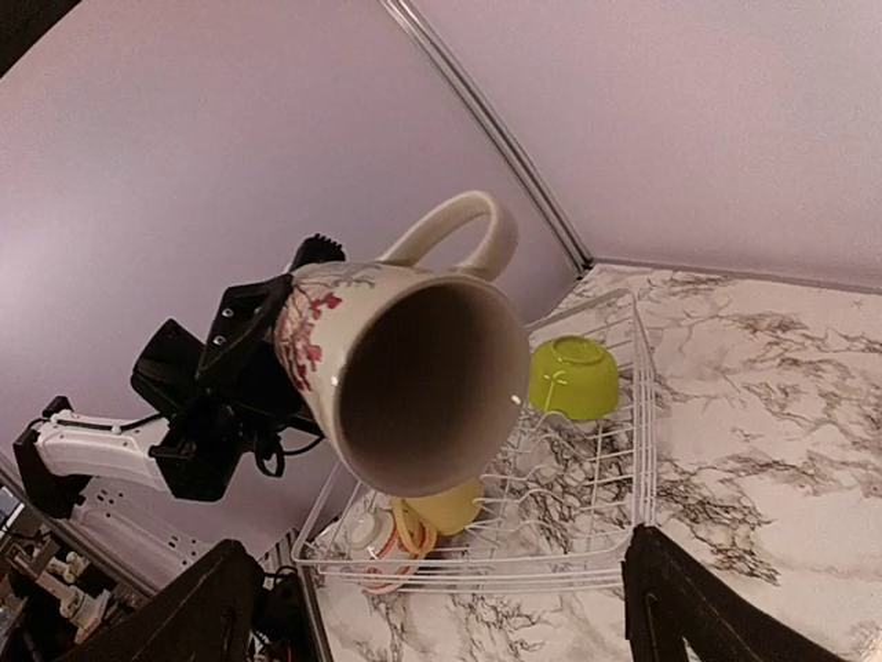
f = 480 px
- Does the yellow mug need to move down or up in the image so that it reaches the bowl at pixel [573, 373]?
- up
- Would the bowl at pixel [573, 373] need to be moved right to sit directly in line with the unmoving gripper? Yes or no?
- no
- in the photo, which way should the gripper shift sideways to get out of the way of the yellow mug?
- left
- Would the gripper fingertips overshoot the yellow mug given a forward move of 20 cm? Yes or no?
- no
